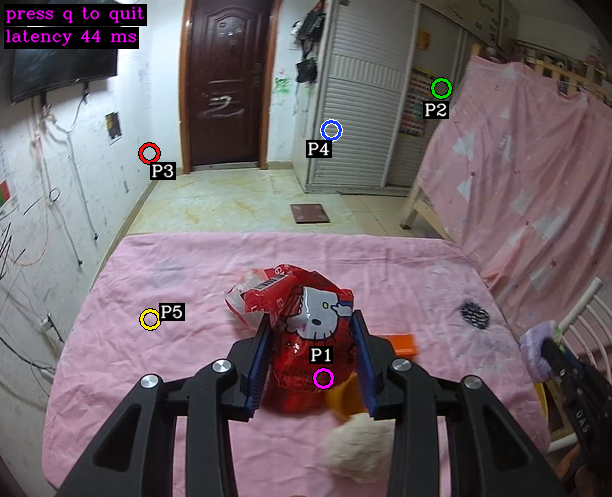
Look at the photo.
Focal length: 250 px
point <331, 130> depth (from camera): 6 feet
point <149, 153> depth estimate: 6 feet
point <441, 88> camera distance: 6 feet
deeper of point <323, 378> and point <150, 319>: Point <150, 319>
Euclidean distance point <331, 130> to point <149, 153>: 6 feet
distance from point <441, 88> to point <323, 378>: 8 feet
